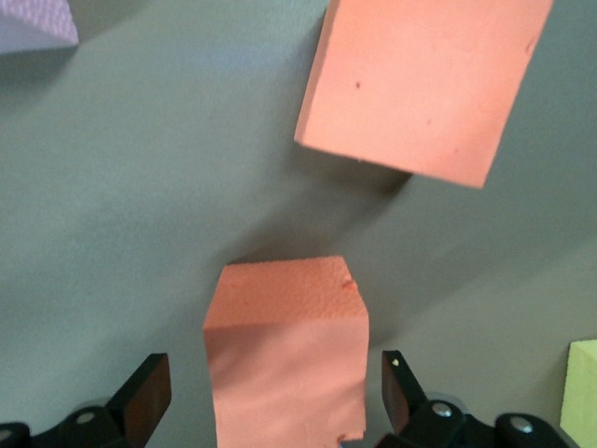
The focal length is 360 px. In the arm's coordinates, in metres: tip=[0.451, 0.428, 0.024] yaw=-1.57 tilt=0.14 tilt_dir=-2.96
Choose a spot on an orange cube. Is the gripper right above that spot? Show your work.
Orange cube: at (284, 351)
Where the gripper would land: (276, 356)
Offset right in the image ≈ 0.005 m
Offset up in the image ≈ 0.023 m
Image right, in the arm's axes = (cos(yaw), sin(yaw)) = (cos(-1.57), sin(-1.57)) = (0.001, -1.000)
Image up, in the arm's axes = (-sin(yaw), cos(yaw)) = (1.000, 0.001)
Move = offset right * image right + offset up * image up = 0.005 * (0.001, -1.000) + 0.023 * (1.000, 0.001) = (0.023, -0.005) m
Goal = tip + move = (0.451, 0.428) + (0.023, -0.005) = (0.474, 0.423) m
Distance to move = sqrt(0.023^2 + (-0.005)^2) = 0.024 m
Lined up (within 0.02 m)? 0.024 >= 0.02, so no
